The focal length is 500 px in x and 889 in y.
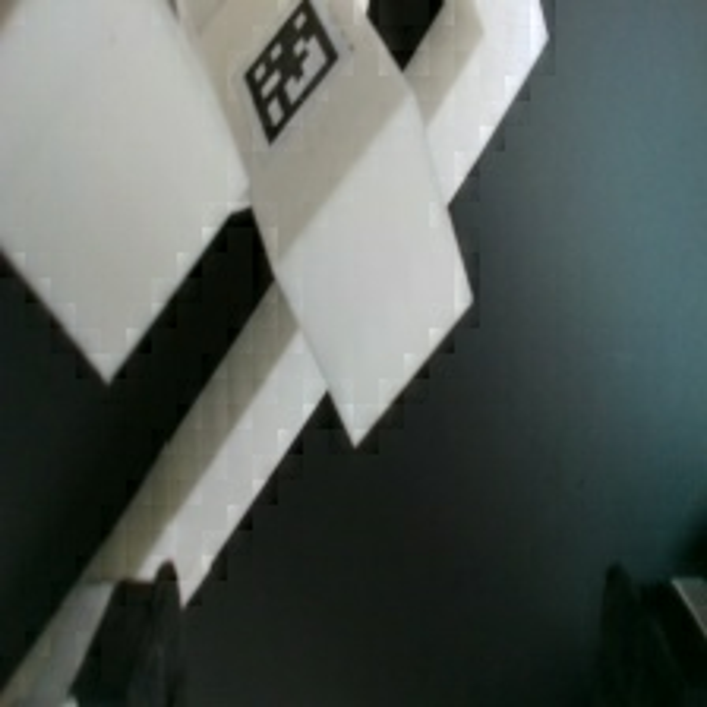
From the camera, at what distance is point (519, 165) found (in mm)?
227

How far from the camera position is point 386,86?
101 mm

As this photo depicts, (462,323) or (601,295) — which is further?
(601,295)

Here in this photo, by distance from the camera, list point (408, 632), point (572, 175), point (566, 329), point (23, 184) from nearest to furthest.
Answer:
point (23, 184)
point (572, 175)
point (566, 329)
point (408, 632)

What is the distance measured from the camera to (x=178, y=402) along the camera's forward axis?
0.675 ft

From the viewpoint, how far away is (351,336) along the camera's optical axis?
0.362 ft

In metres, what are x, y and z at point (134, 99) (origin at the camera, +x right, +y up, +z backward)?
(-0.038, 0.024, -0.084)

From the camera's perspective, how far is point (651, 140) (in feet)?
0.82

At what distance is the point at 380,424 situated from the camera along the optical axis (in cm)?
24.5

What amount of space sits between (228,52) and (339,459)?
136mm

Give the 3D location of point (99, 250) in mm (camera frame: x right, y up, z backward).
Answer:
(-46, 10, -88)

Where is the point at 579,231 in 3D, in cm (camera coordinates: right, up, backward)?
(11.1, 3.3, -25.1)

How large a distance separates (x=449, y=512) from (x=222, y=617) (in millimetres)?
125

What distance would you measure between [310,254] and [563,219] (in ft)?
0.60

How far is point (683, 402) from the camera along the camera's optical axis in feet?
1.06

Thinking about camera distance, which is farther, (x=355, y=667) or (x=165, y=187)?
(x=355, y=667)

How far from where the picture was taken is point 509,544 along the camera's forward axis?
0.31 m

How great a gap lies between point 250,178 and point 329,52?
24 mm

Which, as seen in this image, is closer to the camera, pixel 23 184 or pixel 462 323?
pixel 23 184

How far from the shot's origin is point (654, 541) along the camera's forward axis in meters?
0.36

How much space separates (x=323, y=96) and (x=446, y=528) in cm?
20.4

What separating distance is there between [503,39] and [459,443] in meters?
0.13

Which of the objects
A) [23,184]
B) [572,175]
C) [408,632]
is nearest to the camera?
[23,184]
